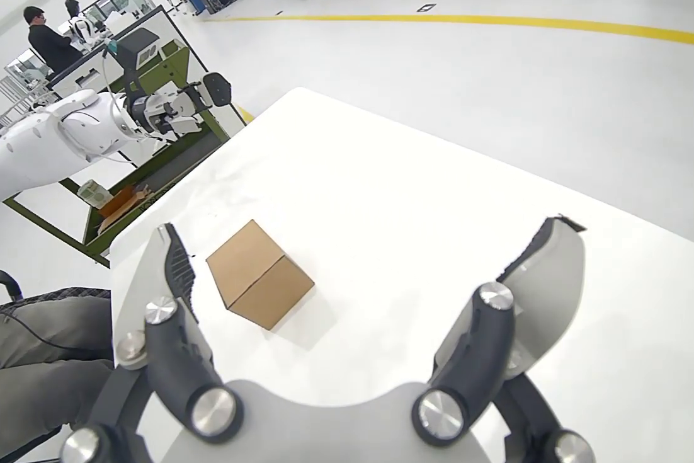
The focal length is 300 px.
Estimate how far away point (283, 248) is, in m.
0.454
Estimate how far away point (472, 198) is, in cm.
36.3
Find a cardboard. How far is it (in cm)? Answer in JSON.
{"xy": [259, 283], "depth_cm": 33.1}
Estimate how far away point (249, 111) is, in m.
2.257
